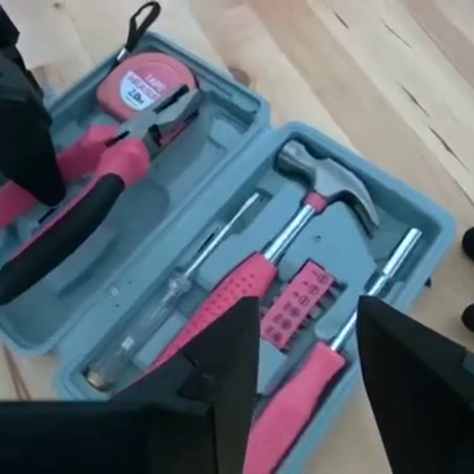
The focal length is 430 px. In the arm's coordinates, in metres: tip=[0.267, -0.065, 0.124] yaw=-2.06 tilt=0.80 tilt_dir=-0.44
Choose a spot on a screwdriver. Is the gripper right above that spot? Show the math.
Screwdriver: pixel (283, 419)
Spot straight below the gripper: (299, 374)
Offset right in the picture ≈ -0.009 m
Offset up in the picture ≈ -0.021 m
Picture right, in the arm's axes = (cos(yaw), sin(yaw)) = (cos(-2.06), sin(-2.06)) = (-0.470, -0.883)
Picture up, in the arm's axes = (-sin(yaw), cos(yaw)) = (0.883, -0.470)
Move = offset right * picture right + offset up * picture up = -0.009 * (-0.470, -0.883) + (-0.021) * (0.883, -0.470) = (-0.014, 0.018) m
Goal = tip + move = (0.267, -0.065) + (-0.014, 0.018) = (0.253, -0.047) m
Length of the move = sqrt((-0.014)^2 + 0.018^2) = 0.023 m
Lined up (within 0.02 m)? 0.023 >= 0.02, so no
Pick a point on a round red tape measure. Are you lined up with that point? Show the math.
Round red tape measure: pixel (149, 74)
Spot straight below the gripper: (299, 374)
Offset right in the picture ≈ -0.095 m
Offset up in the picture ≈ 0.191 m
Picture right, in the arm's axes = (cos(yaw), sin(yaw)) = (cos(-2.06), sin(-2.06)) = (-0.470, -0.883)
Picture up, in the arm's axes = (-sin(yaw), cos(yaw)) = (0.883, -0.470)
Move = offset right * picture right + offset up * picture up = -0.095 * (-0.470, -0.883) + 0.191 * (0.883, -0.470) = (0.213, -0.006) m
Goal = tip + move = (0.267, -0.065) + (0.213, -0.006) = (0.480, -0.071) m
Length of the move = sqrt(0.213^2 + (-0.006)^2) = 0.213 m
Lined up (within 0.02 m)? 0.213 >= 0.02, so no
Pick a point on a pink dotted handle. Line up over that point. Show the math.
Pink dotted handle: pixel (248, 281)
Spot straight below the gripper: (299, 374)
Offset right in the picture ≈ -0.027 m
Offset up in the picture ≈ 0.049 m
Picture right, in the arm's axes = (cos(yaw), sin(yaw)) = (cos(-2.06), sin(-2.06)) = (-0.470, -0.883)
Picture up, in the arm's axes = (-sin(yaw), cos(yaw)) = (0.883, -0.470)
Move = offset right * picture right + offset up * picture up = -0.027 * (-0.470, -0.883) + 0.049 * (0.883, -0.470) = (0.056, 0.001) m
Goal = tip + move = (0.267, -0.065) + (0.056, 0.001) = (0.323, -0.064) m
Length of the move = sqrt(0.056^2 + 0.001^2) = 0.056 m
Lined up already (within 0.02 m)? 0.056 >= 0.02, so no
